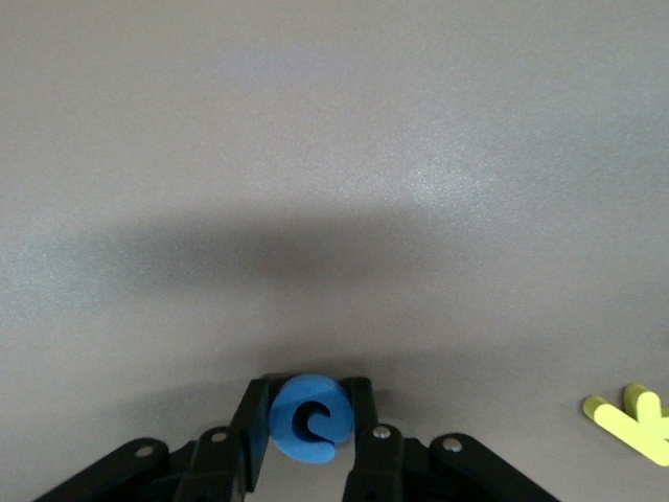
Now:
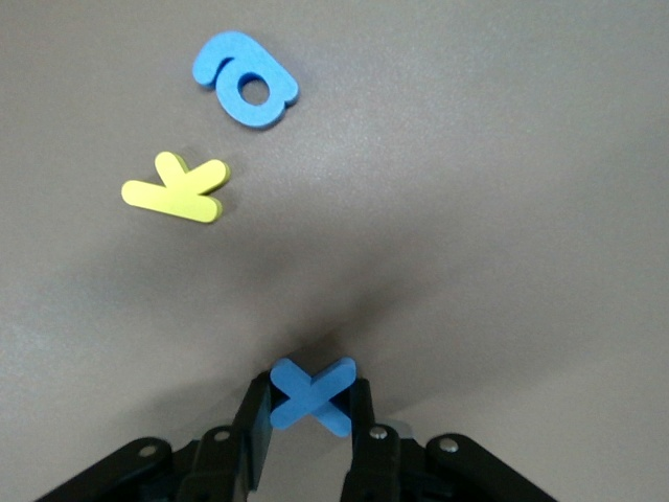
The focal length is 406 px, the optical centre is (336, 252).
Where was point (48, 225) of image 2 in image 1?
[498, 403]
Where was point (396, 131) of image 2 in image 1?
out of view
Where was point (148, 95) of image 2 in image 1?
[642, 329]
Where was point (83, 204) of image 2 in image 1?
[538, 397]
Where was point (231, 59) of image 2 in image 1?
out of view
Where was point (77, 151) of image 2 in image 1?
[556, 352]
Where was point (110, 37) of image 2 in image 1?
[632, 270]
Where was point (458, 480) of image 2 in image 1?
on the gripper
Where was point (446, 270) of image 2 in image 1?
out of view
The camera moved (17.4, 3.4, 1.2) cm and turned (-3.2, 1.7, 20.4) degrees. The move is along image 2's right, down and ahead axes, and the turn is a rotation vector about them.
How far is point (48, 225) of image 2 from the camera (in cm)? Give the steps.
Same point in image 1: (498, 403)
Lens distortion: small
Without the rotation = (498, 403) rotated by (3.2, -1.7, -20.4) degrees = (519, 315)
Disparity in x = 519 - 48 = 471 px
Pixels from centre = 519 - 336 = 183 px
Depth = (focal length * move right - pixels from centre * move ahead) / disparity = (406 * 17.4 - 183 * 1.2) / 471 = (7064.4 - 219.6) / 471 = 6844.8 / 471 = 14.5 cm
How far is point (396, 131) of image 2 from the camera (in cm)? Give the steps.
Same point in image 1: out of view, so can't triangulate
Depth by eye ~ 14.3 cm
